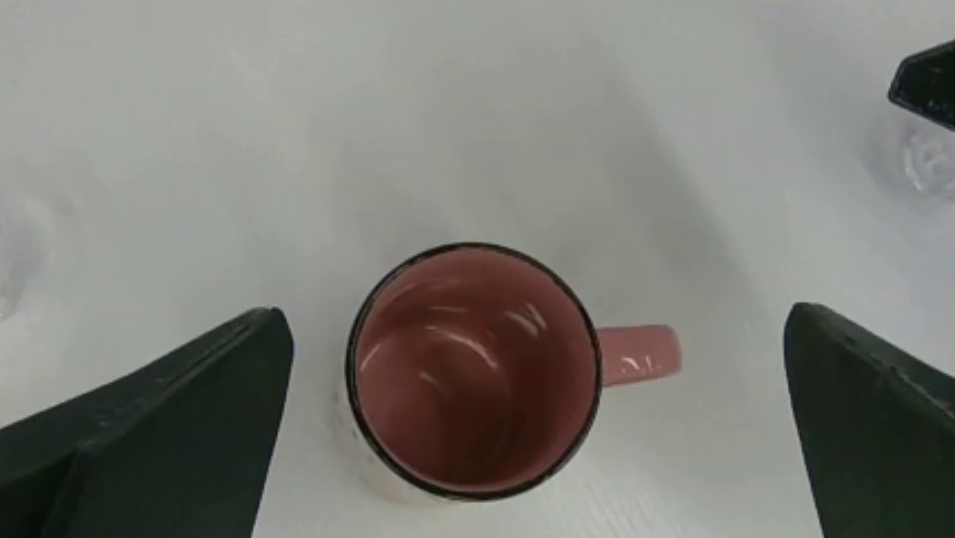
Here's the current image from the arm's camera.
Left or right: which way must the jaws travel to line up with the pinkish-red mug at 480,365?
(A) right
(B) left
B
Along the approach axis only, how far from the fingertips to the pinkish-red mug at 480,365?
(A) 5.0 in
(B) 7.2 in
A
